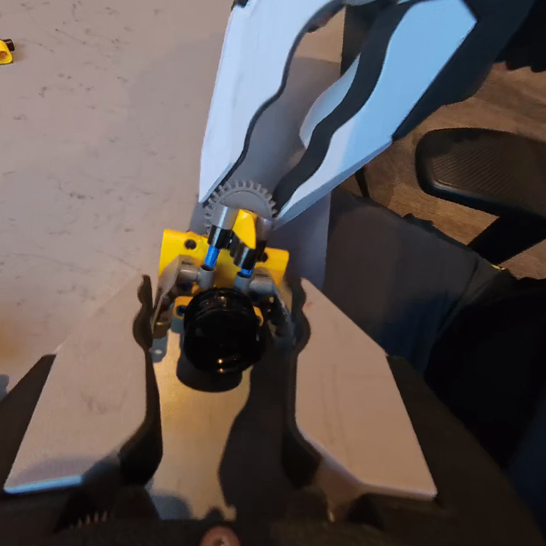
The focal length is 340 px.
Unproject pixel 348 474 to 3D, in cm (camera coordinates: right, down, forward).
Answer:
(1.3, 3.8, 6.3)

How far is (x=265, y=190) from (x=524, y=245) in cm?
40.7

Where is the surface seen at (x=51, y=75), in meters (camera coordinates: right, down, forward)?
(-0.128, -0.111, 0.192)

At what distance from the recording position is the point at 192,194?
190 millimetres

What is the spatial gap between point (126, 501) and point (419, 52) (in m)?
0.16

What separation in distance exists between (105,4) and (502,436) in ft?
1.22

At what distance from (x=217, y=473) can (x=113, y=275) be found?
101 millimetres

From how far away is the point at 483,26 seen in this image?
13.8 cm

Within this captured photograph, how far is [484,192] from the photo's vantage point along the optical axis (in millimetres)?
337

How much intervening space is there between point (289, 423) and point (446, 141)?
1.153ft

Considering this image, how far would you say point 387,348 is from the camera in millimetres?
293

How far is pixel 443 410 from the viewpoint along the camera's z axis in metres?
0.08

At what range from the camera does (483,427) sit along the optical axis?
23.2 cm

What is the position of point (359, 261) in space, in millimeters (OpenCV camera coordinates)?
(72, -7, 323)

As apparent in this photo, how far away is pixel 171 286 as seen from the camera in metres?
0.13

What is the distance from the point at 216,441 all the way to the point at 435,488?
9.9cm

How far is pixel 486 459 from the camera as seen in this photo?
69mm

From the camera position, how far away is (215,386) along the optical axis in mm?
148
